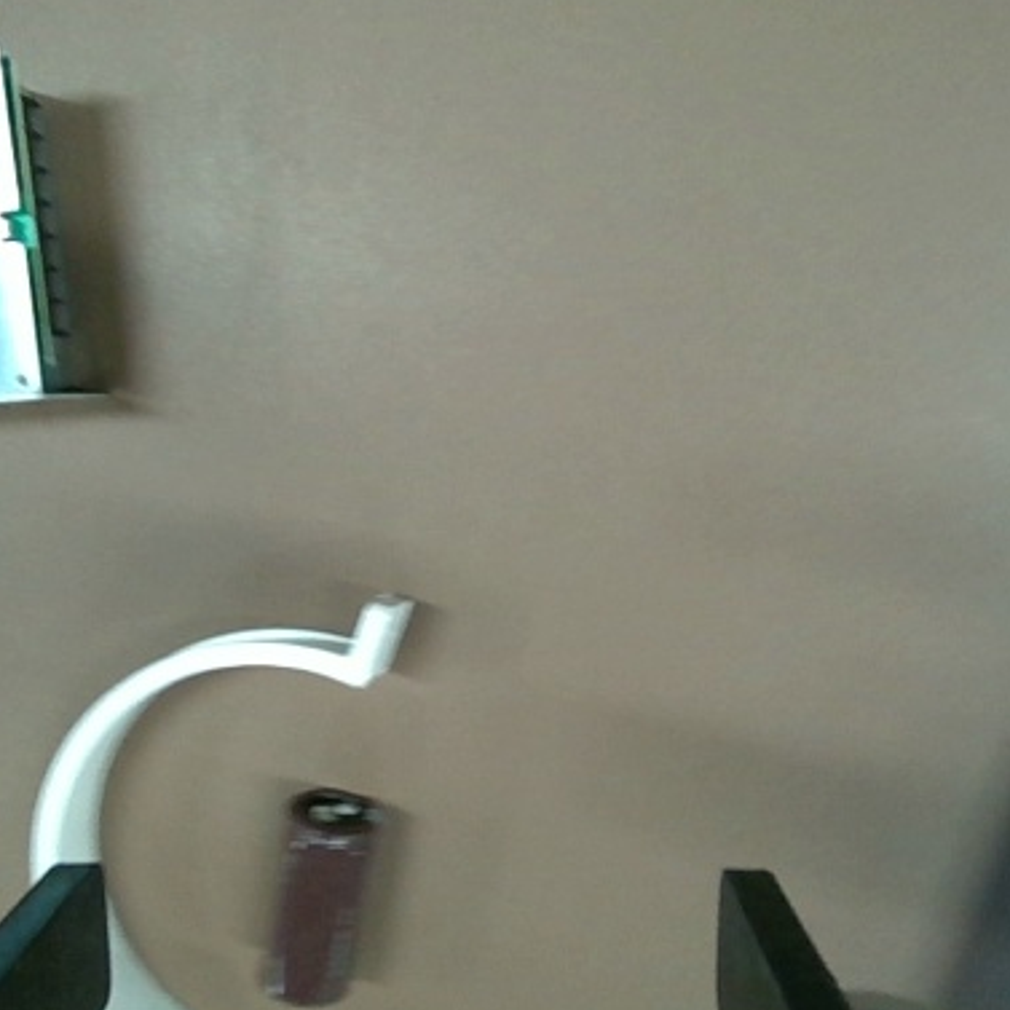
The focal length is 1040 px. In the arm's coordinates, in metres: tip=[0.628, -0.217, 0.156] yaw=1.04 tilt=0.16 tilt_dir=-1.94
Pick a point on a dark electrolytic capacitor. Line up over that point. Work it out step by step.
Dark electrolytic capacitor: pixel (336, 826)
Going straight down, the gripper lands at: (527, 672)
Gap right in the picture ≈ -0.058 m
Gap up in the picture ≈ -0.046 m
Picture right, in the arm's axes = (cos(yaw), sin(yaw)) = (cos(1.04), sin(1.04)) = (0.506, 0.862)
Picture up, in the arm's axes = (-sin(yaw), cos(yaw)) = (-0.862, 0.506)
Move = gap right × picture right + gap up × picture up = -0.058 × (0.506, 0.862) + (-0.046) × (-0.862, 0.506) = (0.010, -0.073) m
Goal = tip + move = (0.628, -0.217) + (0.010, -0.073) = (0.638, -0.290) m
Distance to move = √(0.010² + (-0.073)²) = 0.074 m
Lined up to begin with (within 0.02 m)? 0.074 ≥ 0.02, so no
